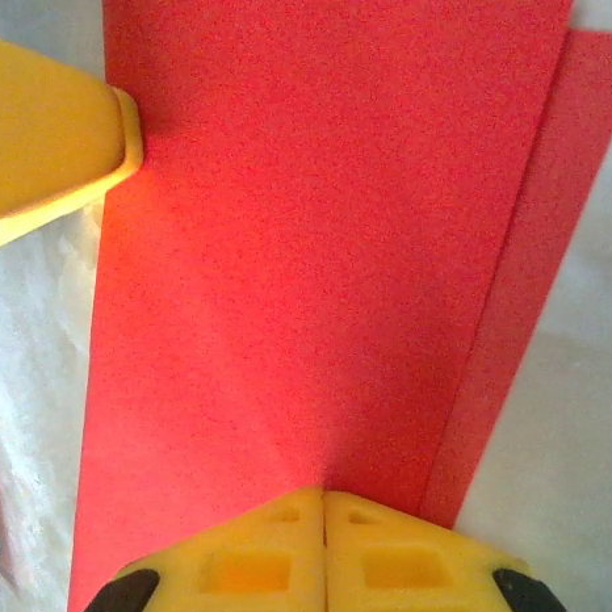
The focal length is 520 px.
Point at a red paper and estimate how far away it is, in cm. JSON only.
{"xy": [599, 65], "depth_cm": 5.3}
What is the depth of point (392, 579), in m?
0.07
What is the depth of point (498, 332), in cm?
6.6
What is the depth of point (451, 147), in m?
0.07
